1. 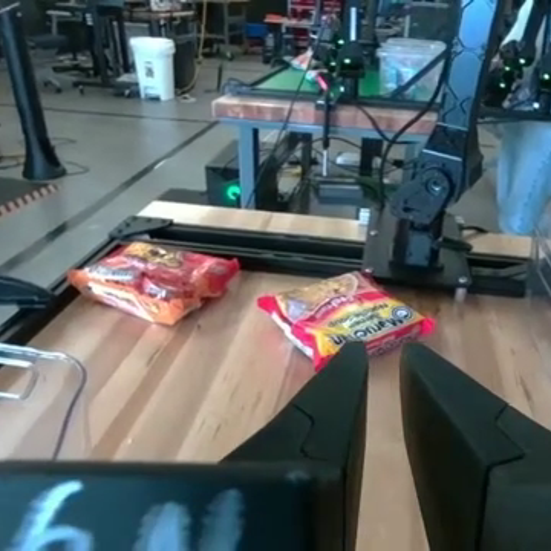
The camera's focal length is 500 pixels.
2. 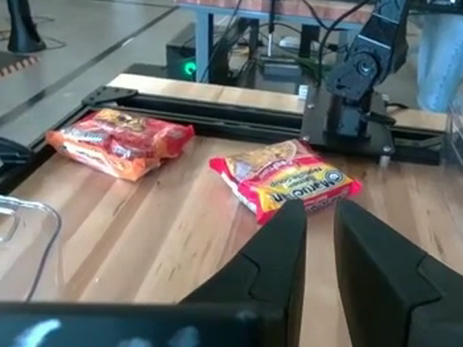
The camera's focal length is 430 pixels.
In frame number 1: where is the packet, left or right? Left.
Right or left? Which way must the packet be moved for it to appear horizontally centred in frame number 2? Right.
